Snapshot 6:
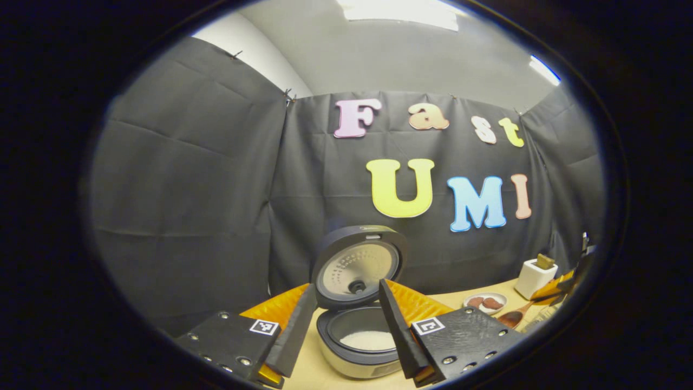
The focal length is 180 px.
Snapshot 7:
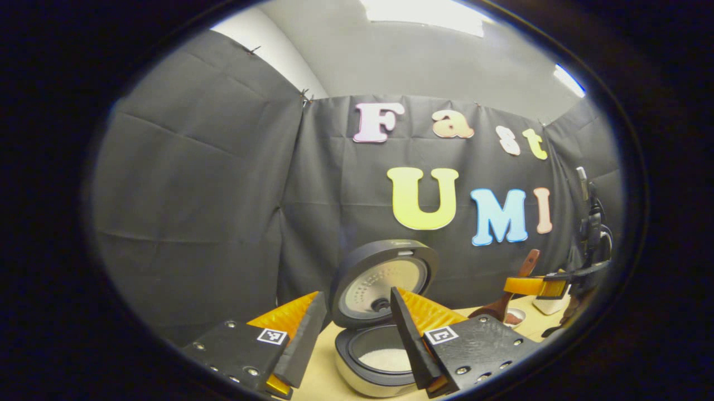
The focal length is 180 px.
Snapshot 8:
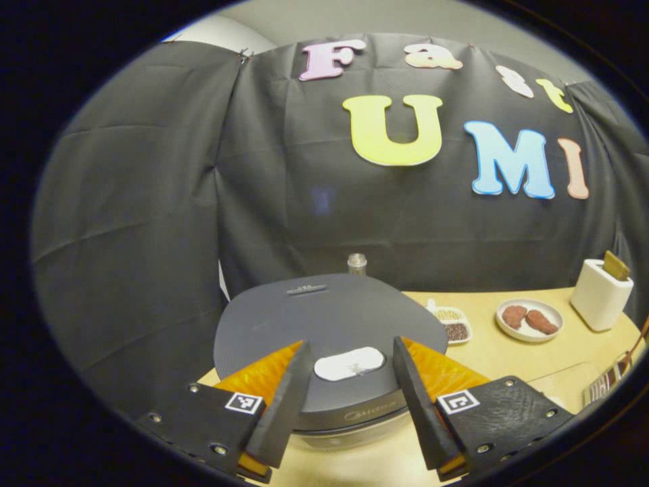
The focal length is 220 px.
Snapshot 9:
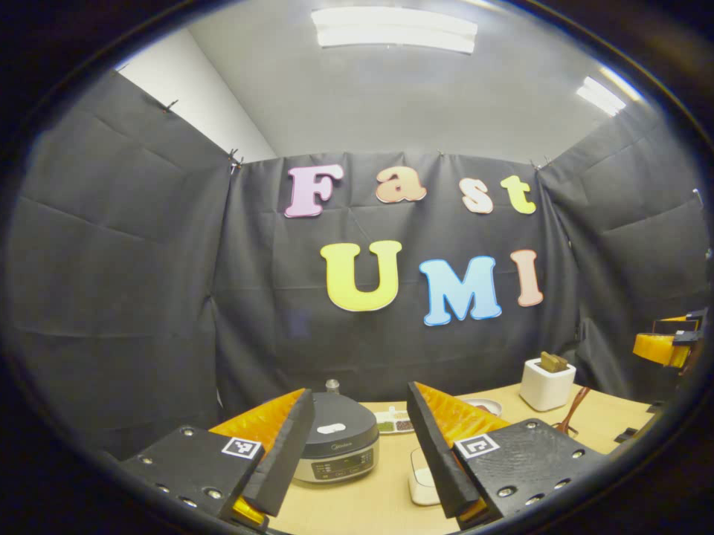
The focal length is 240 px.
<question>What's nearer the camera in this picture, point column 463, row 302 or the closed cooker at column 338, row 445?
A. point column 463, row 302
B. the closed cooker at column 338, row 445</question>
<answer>B.</answer>
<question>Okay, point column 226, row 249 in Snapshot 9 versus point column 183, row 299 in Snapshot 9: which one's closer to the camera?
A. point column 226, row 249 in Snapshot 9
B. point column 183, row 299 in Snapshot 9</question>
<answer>B.</answer>
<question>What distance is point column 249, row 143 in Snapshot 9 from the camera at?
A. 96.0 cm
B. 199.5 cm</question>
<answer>B.</answer>
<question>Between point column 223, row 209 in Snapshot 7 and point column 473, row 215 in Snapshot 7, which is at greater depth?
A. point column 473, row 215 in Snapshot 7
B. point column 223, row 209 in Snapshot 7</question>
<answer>A.</answer>
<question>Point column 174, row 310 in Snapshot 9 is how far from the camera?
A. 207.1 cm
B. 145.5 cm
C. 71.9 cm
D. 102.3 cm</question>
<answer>C.</answer>
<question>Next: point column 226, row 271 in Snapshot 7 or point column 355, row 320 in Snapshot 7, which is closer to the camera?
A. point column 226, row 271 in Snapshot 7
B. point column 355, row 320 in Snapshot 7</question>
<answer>B.</answer>
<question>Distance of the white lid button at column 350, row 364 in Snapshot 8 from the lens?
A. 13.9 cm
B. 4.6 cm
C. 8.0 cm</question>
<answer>A.</answer>
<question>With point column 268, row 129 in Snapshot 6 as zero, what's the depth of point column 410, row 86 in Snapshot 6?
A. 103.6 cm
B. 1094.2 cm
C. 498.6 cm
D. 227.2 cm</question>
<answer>A.</answer>
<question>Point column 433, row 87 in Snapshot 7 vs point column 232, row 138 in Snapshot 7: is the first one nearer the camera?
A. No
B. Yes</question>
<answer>A.</answer>
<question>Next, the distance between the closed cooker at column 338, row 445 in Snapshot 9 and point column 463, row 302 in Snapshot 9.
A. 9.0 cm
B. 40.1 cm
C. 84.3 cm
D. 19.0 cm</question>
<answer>C.</answer>
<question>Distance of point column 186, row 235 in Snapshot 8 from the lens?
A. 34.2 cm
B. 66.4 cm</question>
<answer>B.</answer>
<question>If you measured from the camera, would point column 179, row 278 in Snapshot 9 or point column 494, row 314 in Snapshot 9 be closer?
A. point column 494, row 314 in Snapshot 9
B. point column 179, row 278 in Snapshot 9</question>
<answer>B.</answer>
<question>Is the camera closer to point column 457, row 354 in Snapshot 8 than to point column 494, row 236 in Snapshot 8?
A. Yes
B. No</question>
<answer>A.</answer>
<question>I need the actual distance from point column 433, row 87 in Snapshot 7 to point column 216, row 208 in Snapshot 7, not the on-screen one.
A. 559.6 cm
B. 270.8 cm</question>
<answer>B.</answer>
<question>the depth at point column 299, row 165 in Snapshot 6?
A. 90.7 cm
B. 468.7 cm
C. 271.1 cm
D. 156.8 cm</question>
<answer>A.</answer>
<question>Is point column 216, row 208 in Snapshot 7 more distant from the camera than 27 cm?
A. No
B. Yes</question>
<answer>B.</answer>
